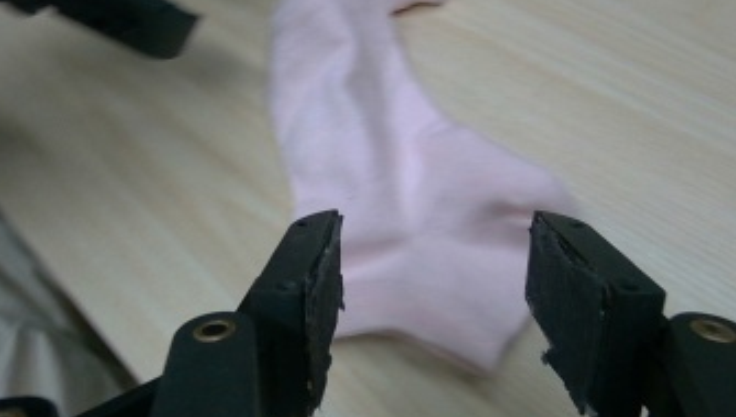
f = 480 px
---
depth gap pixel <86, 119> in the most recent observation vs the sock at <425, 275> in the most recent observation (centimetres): 7
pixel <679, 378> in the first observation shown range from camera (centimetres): 6
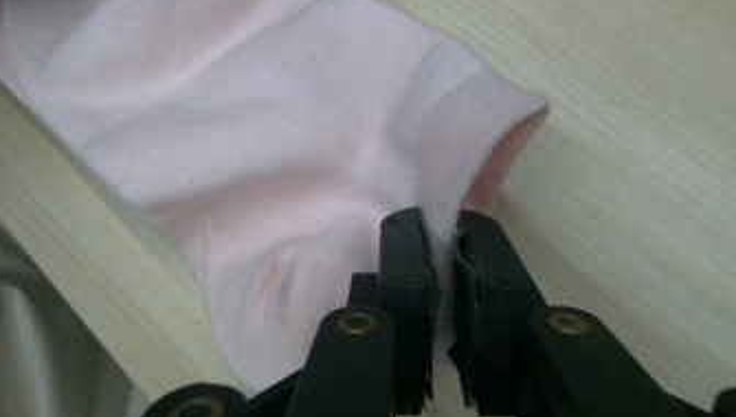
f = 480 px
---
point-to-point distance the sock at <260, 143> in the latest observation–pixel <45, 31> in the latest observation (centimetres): 9
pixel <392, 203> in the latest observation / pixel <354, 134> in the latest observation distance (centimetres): 2
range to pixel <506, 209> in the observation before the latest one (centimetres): 17
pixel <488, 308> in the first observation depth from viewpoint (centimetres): 16
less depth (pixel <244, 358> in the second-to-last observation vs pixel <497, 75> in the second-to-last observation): pixel <244, 358> in the second-to-last observation
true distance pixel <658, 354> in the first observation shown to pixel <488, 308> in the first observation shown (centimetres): 9
